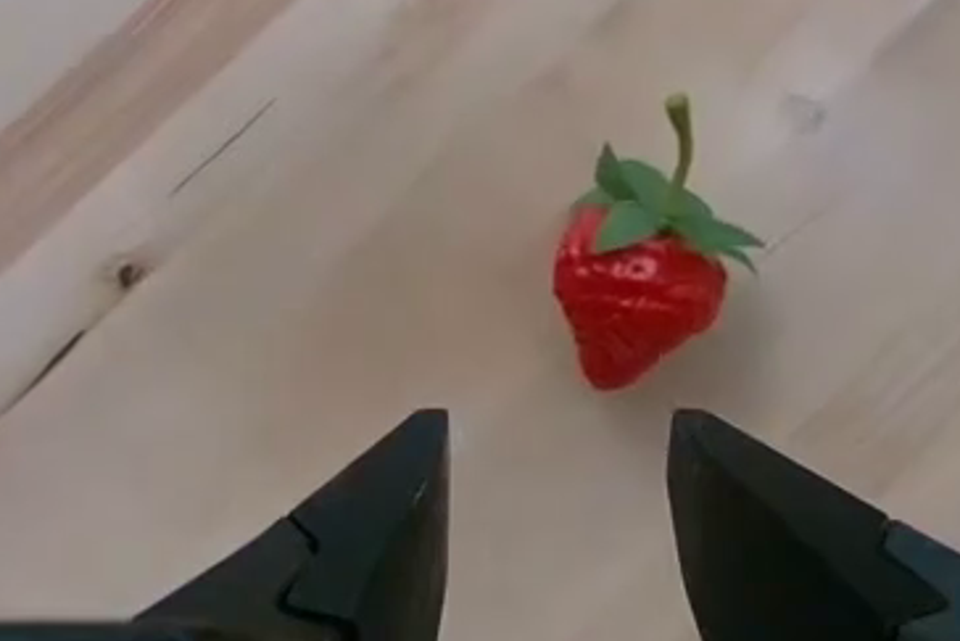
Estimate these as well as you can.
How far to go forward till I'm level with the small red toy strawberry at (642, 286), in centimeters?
4.5 centimeters
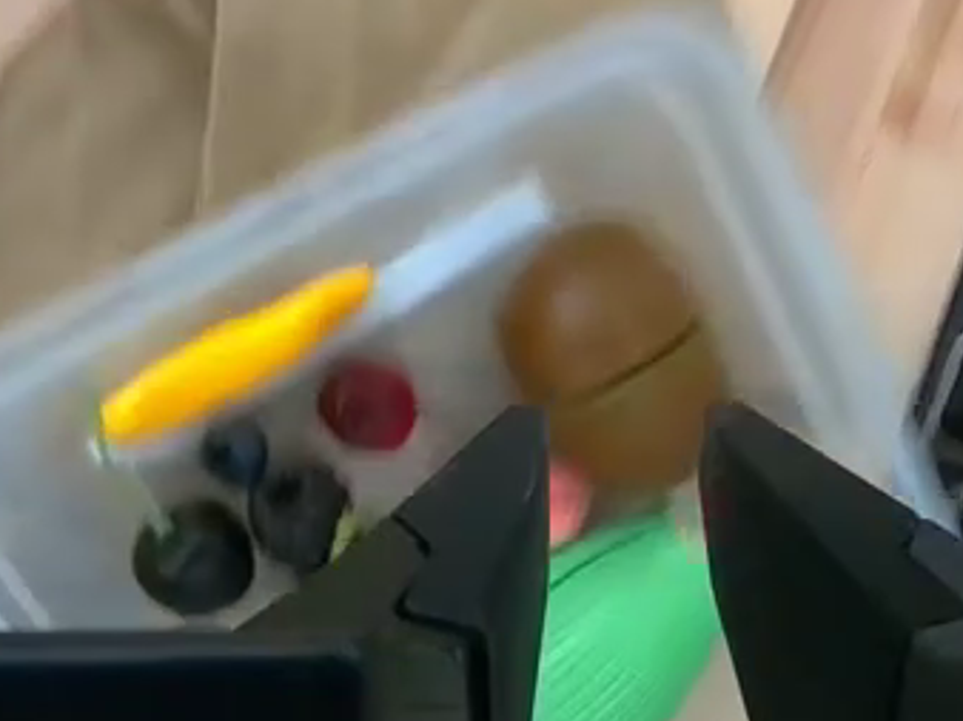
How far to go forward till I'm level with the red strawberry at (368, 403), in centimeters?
10.4 centimeters
